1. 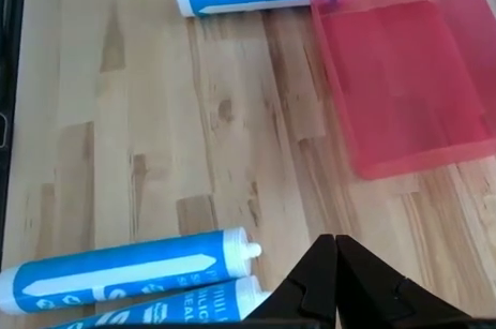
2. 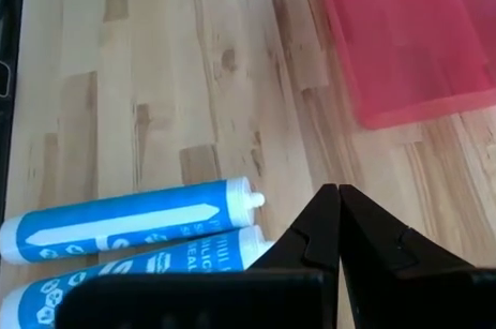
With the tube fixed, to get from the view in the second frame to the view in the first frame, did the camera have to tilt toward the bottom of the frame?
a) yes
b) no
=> b) no
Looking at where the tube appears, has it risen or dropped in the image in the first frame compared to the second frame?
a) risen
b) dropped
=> b) dropped
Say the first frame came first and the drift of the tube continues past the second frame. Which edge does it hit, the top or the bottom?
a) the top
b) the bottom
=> a) the top
